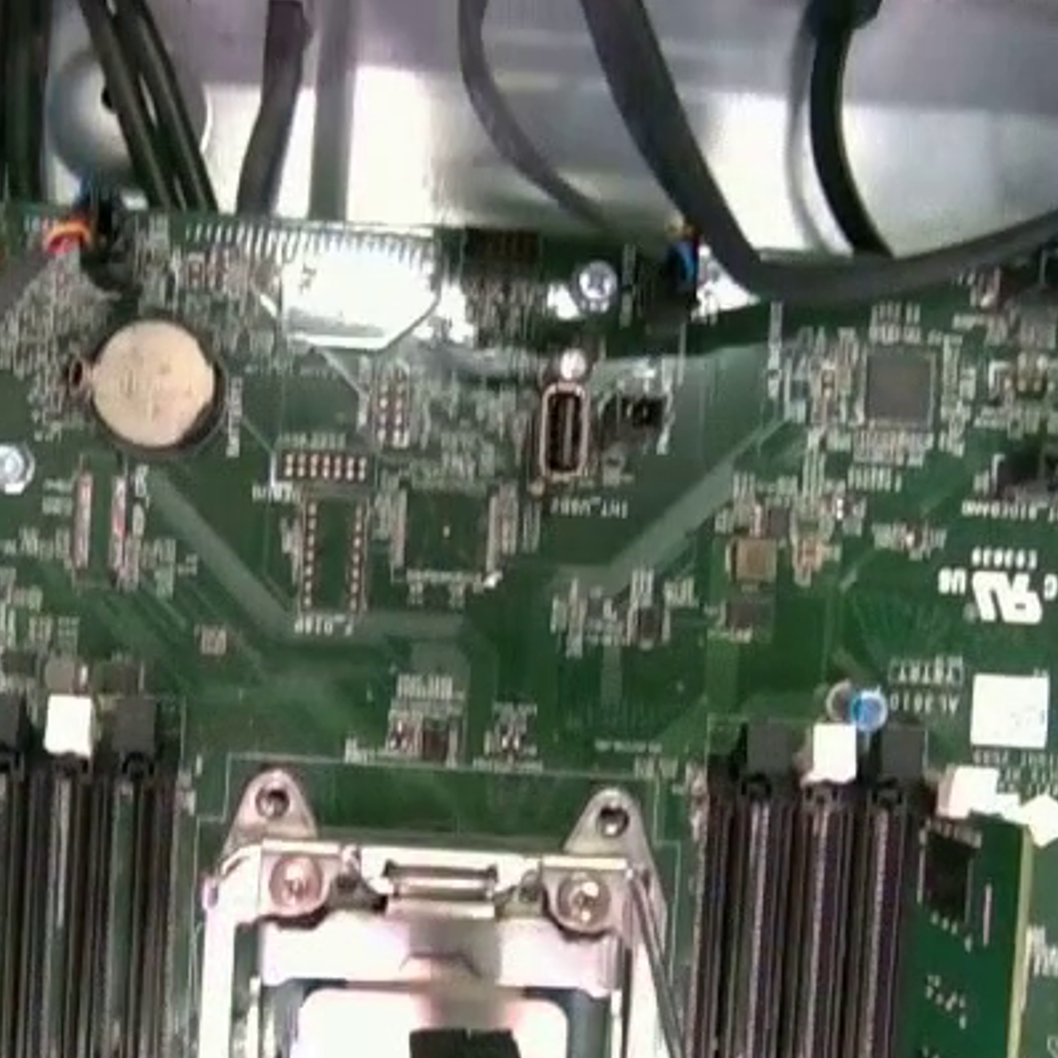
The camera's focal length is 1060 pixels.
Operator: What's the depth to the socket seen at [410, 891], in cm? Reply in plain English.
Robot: From the viewpoint of this photo, the socket seen at [410, 891] is 16.8 centimeters away.
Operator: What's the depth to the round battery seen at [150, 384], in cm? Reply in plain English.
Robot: From the viewpoint of this photo, the round battery seen at [150, 384] is 16.7 centimeters away.
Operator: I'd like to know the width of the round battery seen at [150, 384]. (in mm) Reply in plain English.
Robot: The round battery seen at [150, 384] measures 20 millimeters across.
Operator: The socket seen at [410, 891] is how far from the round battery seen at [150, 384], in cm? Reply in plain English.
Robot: The vector from the round battery seen at [150, 384] to the socket seen at [410, 891] has a length of 9.1 centimeters.
